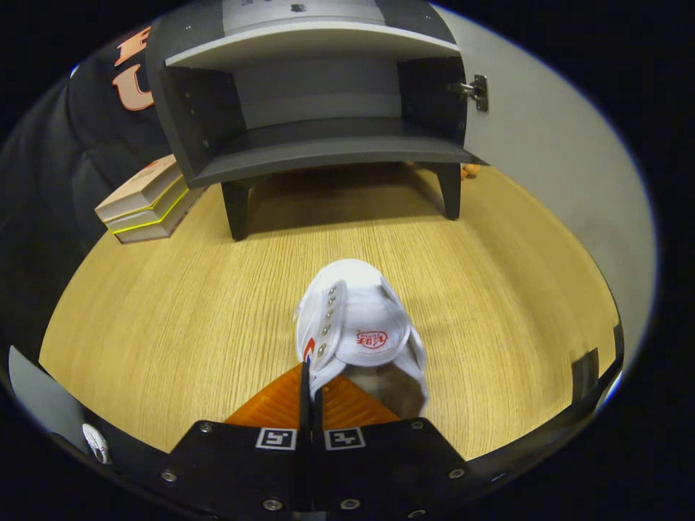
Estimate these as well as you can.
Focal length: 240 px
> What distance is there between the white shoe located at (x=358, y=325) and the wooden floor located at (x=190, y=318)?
That's roughly 18.6 centimetres.
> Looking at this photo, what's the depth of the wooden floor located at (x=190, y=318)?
Looks like 20.4 centimetres.
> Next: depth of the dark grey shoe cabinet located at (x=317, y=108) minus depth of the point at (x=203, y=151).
By about 16.9 centimetres.
